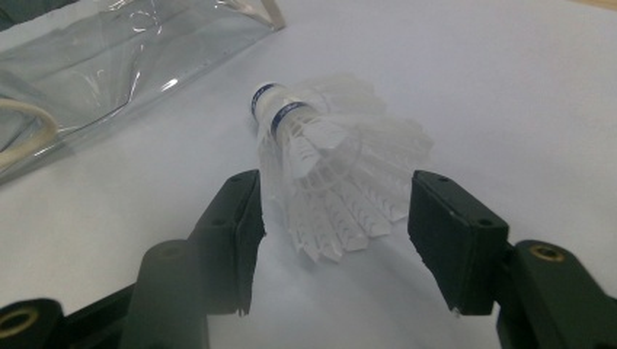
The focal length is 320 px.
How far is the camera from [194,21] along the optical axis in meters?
0.29

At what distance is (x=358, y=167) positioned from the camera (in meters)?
0.15

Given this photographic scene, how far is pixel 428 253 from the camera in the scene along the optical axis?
0.09 metres

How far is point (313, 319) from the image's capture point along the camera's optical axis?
0.397 feet

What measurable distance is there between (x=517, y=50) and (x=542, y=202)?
11.6 centimetres

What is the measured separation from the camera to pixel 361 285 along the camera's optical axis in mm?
126

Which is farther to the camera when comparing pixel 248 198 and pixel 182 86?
pixel 182 86

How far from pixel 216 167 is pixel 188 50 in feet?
0.45

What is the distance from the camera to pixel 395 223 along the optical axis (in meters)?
0.14

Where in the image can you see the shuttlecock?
(328, 165)

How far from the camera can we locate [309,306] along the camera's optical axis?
0.12 m

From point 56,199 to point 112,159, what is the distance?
1.45 inches

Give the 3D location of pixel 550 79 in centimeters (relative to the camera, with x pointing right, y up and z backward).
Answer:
(13.9, 5.4, -17.9)

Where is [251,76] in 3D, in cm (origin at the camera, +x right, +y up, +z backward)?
(-4.1, 7.0, -22.5)

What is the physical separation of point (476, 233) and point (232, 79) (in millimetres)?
199

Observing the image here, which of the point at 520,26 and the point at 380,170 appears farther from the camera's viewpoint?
the point at 520,26

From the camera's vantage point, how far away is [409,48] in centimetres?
21.7
